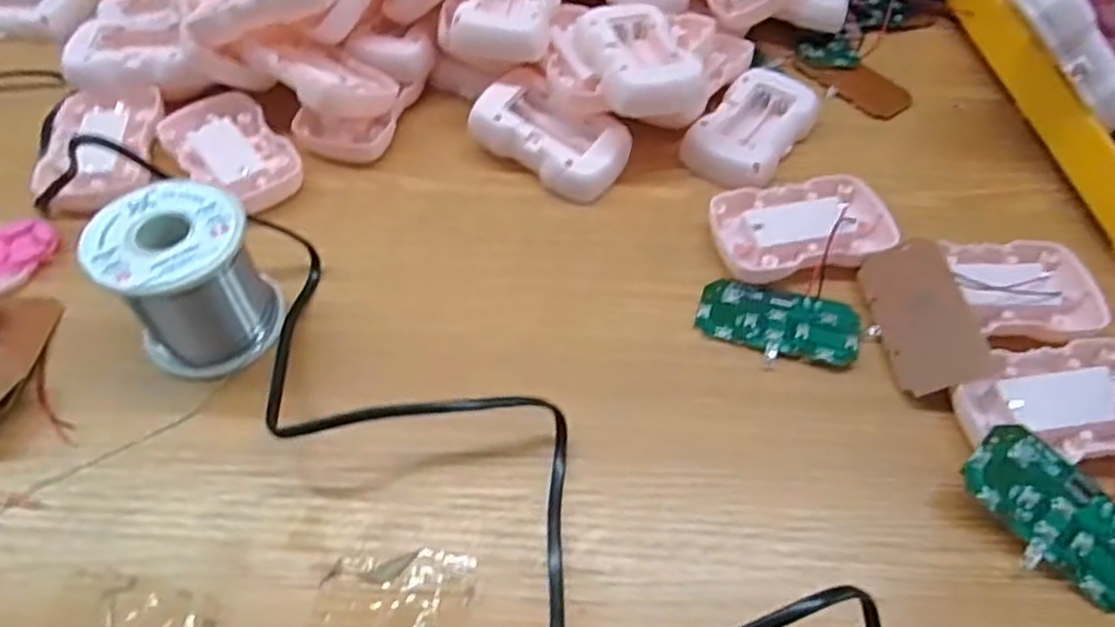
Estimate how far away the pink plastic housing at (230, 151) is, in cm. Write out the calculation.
Endpoints: (191, 103), (278, 204)
True span ~ 7.3 cm
Span in pixels = sqrt((278 - 191)**2 + (204 - 103)**2) = 133 px
Focal length ~ 730 px
Distance from the camera = focal length * true span / span in pixels = 730 * 7.3 / 133 = 40.1 cm
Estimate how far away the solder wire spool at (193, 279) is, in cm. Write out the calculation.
Endpoints: (137, 189), (229, 373)
True span ~ 9.0 cm
Span in pixels = sqrt((229 - 137)**2 + (373 - 189)**2) = 206 px
Distance from the camera = focal length * true span / span in pixels = 730 * 9.0 / 206 = 31.9 cm
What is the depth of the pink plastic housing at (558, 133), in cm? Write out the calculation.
Endpoints: (480, 94), (618, 177)
True span ~ 9.0 cm
Span in pixels = sqrt((618 - 480)**2 + (177 - 94)**2) = 161 px
Distance from the camera = focal length * true span / span in pixels = 730 * 9.0 / 161 = 40.8 cm
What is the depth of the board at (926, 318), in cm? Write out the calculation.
Endpoints: (898, 244), (955, 386)
True span ~ 7.0 cm
Span in pixels = sqrt((955 - 898)**2 + (386 - 244)**2) = 153 px
Distance from the camera = focal length * true span / span in pixels = 730 * 7.0 / 153 = 33.4 cm
